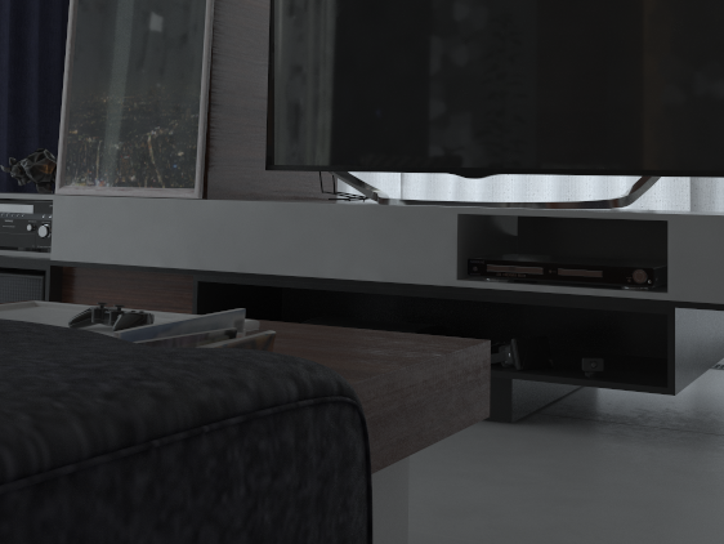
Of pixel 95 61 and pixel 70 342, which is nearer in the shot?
pixel 70 342

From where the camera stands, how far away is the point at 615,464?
2400mm

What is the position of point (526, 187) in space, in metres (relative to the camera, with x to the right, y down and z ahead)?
(0.61, -0.31, 4.25)

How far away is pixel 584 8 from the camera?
278 cm

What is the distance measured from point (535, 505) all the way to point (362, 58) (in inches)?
55.4

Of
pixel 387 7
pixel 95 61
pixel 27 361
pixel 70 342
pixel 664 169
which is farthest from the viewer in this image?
pixel 95 61

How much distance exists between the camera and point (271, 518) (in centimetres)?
21

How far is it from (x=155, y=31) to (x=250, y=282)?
2.53 ft

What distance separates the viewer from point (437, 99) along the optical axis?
9.70ft

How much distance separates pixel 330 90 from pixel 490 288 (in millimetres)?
755

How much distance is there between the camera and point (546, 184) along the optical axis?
4.27m

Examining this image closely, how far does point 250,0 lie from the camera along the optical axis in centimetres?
324

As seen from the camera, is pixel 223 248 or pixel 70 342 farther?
pixel 223 248

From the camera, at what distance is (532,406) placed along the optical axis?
2.91 m

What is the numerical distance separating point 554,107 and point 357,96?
21.5 inches

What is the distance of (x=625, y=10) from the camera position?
2.74 meters

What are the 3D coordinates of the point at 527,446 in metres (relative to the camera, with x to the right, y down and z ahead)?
(0.35, 0.37, 2.54)

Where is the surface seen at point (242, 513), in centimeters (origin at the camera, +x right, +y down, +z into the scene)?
(-2, 4, 20)

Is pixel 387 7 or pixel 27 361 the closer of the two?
pixel 27 361

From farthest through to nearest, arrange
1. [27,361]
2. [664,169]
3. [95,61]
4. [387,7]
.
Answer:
[95,61] > [387,7] > [664,169] > [27,361]

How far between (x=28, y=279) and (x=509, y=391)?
57.1 inches

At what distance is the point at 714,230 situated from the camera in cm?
249

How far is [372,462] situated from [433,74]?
1.88 metres
